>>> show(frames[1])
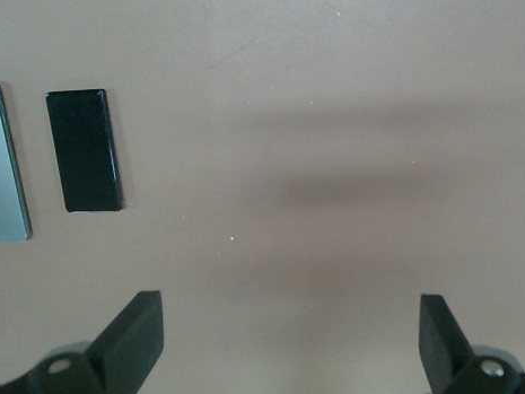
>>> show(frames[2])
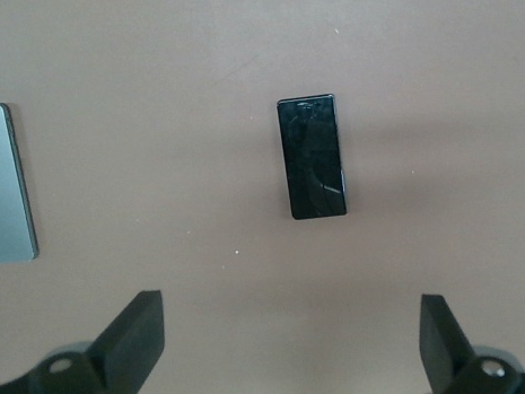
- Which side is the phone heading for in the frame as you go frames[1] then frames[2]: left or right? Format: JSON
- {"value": "right"}
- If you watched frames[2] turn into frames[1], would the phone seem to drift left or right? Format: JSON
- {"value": "left"}
